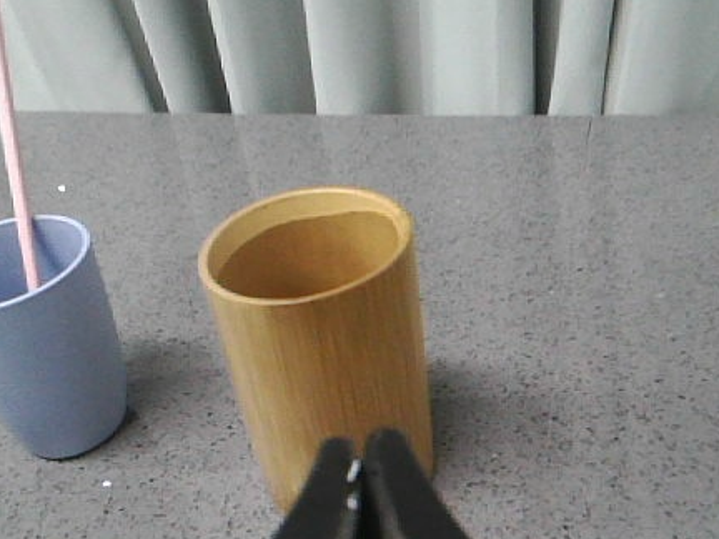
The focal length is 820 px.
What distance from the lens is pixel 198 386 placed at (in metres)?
0.444

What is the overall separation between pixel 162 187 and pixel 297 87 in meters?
0.177

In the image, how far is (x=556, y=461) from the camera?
373 mm

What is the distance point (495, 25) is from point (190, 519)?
437 millimetres

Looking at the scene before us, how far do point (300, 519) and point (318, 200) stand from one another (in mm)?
261

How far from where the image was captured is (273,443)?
32.4 centimetres

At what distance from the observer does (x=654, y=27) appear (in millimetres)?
600

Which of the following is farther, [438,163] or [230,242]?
[438,163]

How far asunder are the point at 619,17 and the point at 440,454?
38.9cm

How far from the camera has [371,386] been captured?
0.305m

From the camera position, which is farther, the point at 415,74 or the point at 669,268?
the point at 415,74

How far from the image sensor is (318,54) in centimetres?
69.5

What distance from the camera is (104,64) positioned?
2.456 feet

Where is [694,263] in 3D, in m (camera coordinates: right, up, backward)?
(0.196, 0.003, -0.481)

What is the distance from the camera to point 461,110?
0.691m

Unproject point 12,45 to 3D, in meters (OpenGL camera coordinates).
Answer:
(-0.320, 0.206, -0.762)

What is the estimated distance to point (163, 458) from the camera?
404mm

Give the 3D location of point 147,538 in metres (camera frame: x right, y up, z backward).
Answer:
(-0.094, -0.119, -0.366)

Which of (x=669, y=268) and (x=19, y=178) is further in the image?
(x=669, y=268)

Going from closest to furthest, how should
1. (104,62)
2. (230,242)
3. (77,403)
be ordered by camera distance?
(230,242) < (77,403) < (104,62)

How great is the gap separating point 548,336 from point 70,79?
1.753ft

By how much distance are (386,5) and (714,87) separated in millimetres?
265

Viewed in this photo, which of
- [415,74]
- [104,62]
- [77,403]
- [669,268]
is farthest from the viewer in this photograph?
[104,62]
